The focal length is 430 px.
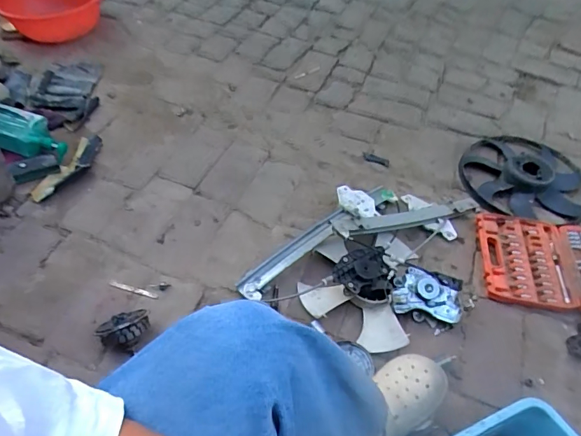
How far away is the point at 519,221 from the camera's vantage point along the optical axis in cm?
104.8

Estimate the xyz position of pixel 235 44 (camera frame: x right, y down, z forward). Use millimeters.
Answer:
(-203, -635, 1587)

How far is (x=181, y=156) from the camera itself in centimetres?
118.6

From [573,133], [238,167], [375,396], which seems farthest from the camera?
[573,133]

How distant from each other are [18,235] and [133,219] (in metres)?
0.254

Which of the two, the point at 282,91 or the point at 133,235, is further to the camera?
the point at 282,91

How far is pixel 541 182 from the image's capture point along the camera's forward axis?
110.2 cm

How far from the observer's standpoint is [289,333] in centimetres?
37.8

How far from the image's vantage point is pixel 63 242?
0.979 meters

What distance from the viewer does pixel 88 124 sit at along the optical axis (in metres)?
1.256

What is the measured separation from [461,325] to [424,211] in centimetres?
29.4

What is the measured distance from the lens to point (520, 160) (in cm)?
114.5

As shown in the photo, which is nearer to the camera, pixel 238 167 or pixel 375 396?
pixel 375 396

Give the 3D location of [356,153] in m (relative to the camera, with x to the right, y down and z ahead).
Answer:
(0.185, -0.183, 1.218)

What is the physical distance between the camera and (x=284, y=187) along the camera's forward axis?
1126 millimetres

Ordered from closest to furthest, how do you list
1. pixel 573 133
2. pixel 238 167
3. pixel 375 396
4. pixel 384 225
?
pixel 375 396, pixel 384 225, pixel 238 167, pixel 573 133

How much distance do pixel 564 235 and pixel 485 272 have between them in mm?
246

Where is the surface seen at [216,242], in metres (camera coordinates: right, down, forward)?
(-0.175, 0.058, 0.998)

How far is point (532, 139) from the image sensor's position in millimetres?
1286

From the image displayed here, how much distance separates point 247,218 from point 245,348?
72.7 cm

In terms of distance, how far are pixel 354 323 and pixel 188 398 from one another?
1.964 feet

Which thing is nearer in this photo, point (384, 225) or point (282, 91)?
point (384, 225)

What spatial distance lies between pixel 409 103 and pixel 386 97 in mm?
83
